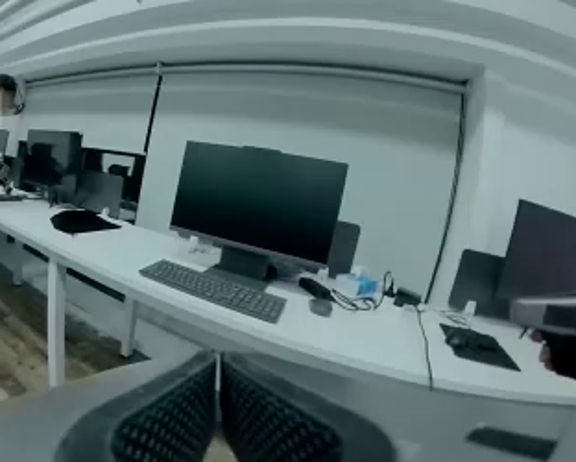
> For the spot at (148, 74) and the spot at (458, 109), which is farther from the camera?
the spot at (148, 74)
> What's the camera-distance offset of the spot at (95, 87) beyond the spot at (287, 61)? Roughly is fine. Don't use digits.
twenty-eight centimetres
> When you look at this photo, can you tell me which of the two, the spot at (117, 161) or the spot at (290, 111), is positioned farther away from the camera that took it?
the spot at (117, 161)
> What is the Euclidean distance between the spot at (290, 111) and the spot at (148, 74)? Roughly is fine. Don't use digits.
one hundred five centimetres
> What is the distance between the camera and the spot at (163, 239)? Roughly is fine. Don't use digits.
one hundred twenty centimetres
